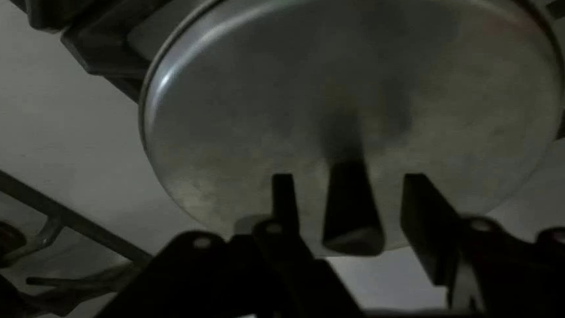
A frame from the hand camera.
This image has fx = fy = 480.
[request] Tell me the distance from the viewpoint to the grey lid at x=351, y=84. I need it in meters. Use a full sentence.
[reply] The camera sees the grey lid at x=351, y=84 at a depth of 0.149 meters.
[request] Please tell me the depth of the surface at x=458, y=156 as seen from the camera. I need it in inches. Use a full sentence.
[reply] The z-distance from the camera to the surface at x=458, y=156 is 6.9 inches.
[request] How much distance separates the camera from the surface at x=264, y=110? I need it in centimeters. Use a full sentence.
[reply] In this image, the depth of the surface at x=264, y=110 is roughly 15.7 centimeters.
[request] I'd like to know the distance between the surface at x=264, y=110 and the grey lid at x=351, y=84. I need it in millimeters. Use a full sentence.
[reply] The 3D distance between the surface at x=264, y=110 and the grey lid at x=351, y=84 comes to 29 millimeters.
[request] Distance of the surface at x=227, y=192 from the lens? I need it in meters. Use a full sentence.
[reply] The depth of the surface at x=227, y=192 is 0.188 meters.
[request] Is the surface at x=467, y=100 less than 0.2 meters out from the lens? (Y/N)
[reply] Y
